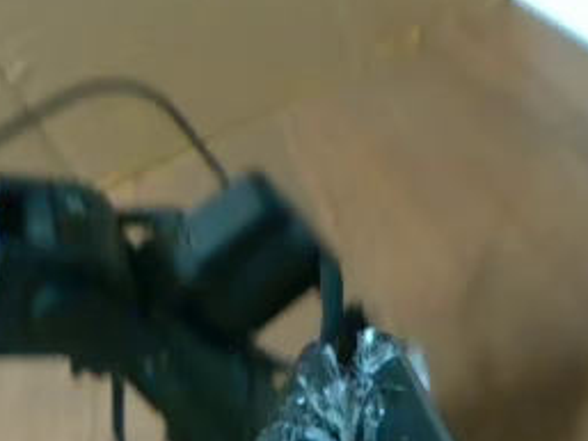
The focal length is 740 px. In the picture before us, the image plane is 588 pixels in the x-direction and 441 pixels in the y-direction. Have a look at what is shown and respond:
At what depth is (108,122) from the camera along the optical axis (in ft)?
3.027

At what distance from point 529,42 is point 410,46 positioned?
160 millimetres

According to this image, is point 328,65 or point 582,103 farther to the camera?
point 328,65

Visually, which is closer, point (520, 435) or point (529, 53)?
point (520, 435)

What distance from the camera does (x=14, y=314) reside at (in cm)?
31.4

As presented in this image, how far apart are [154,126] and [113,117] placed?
0.052 metres

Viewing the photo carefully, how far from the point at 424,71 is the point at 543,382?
45.7 centimetres

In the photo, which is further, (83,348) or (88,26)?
(88,26)

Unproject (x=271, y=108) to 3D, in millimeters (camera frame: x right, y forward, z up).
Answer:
(-28, 954, 146)

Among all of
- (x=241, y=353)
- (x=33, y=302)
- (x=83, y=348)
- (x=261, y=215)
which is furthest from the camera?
(x=241, y=353)

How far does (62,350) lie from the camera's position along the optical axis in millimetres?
332

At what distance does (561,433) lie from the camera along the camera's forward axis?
0.504m

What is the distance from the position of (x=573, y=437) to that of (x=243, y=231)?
0.932 feet

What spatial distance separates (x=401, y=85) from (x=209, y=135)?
0.845ft

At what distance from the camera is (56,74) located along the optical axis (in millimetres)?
871

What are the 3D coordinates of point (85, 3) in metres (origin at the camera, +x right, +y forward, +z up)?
(-0.235, 0.830, 0.246)

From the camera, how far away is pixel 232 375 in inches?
15.22

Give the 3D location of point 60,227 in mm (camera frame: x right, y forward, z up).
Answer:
(-104, 341, -2)

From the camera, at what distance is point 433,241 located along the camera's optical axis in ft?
2.219

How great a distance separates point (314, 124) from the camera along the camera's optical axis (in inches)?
34.98

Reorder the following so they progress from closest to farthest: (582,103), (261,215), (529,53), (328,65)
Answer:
(261,215) → (582,103) → (529,53) → (328,65)

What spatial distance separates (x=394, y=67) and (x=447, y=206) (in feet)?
0.921

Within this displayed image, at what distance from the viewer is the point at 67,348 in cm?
33.2
